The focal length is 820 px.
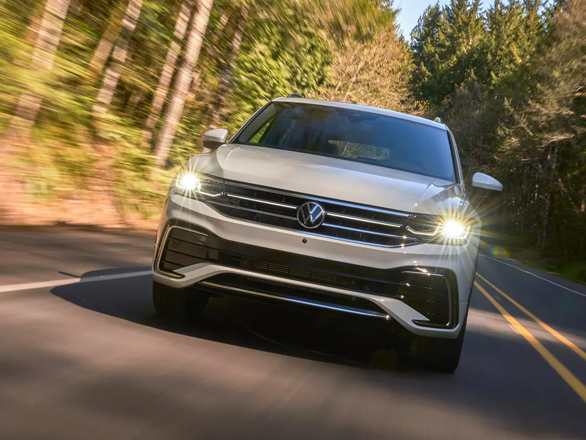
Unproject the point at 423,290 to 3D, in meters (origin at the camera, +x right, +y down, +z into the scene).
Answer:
(0.84, 0.45, 5.20)

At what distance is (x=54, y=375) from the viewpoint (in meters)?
4.29

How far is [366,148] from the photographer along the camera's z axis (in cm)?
671

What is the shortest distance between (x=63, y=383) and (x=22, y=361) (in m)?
0.42

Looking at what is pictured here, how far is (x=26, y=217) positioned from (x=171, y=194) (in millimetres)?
7144

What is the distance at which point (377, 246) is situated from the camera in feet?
17.0

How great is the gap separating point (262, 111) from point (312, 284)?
2.58m

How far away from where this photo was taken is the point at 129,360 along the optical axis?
4.80 metres

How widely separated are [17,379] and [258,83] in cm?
2087

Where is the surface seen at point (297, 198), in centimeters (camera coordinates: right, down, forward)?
(3, -14, 527)

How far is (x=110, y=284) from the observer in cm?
738

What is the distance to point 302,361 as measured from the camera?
547cm

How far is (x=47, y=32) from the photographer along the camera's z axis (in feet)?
43.3

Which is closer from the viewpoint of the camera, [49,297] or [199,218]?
[199,218]

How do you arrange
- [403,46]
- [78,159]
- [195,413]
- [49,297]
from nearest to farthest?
[195,413]
[49,297]
[78,159]
[403,46]

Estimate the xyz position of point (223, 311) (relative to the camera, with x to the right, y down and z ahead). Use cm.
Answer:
(-57, 75, 678)

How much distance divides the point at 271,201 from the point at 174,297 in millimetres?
1160

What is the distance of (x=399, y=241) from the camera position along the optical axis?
5.23 meters

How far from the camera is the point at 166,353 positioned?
512 centimetres

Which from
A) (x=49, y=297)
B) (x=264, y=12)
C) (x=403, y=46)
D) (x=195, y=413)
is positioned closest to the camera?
(x=195, y=413)

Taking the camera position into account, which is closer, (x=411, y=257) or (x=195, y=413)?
(x=195, y=413)

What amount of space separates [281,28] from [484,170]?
48.4m

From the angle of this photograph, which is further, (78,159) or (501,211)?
(501,211)
